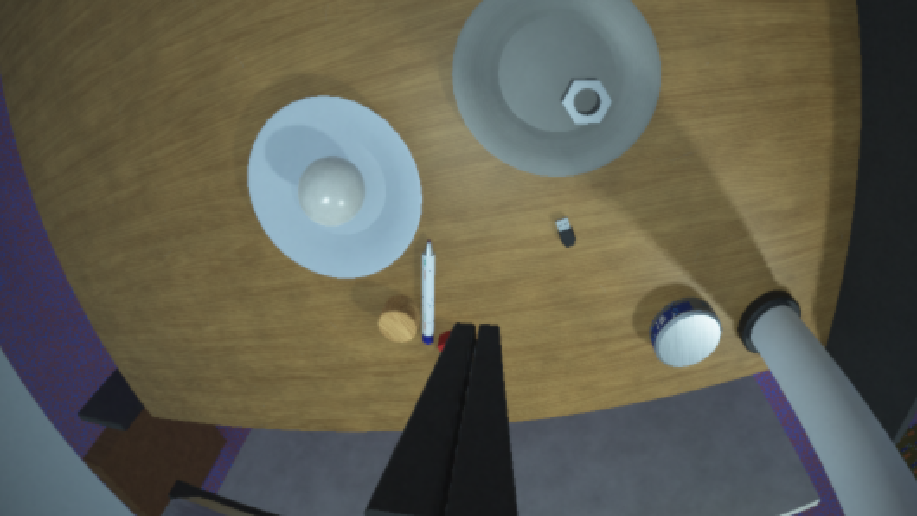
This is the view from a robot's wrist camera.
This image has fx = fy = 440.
Q1. Which way is the marker, left or right of the gripper jaws?
A1. left

Q2. Camera view: the plate located at [538, 63] left or right of the gripper?
A2. right

Q3. left or right of the jaws: the ball
A3. left

Q4. Please give the horizontal and the vertical move that line up the jaws with the point at [367, 51]. Give it in meters. Number only. Count left and up as positive.
A4. (+0.128, +0.098)

Q5. What is the depth gap between the gripper fingertips and the nut, along the approach direction only (meters)? Number only.
A5. 0.269

Q6. Is the cylinder located at [400, 319] leftwards compared to the claw? Answer yes or no.
A6. yes

Q7. Are my fingertips within 0.71 metres of the plate located at [381, 172]? Answer yes or no.
A7. yes

Q8. how far is the hand from the USB stick at the finger tips
Give it in meters. Number only.
A8. 0.296

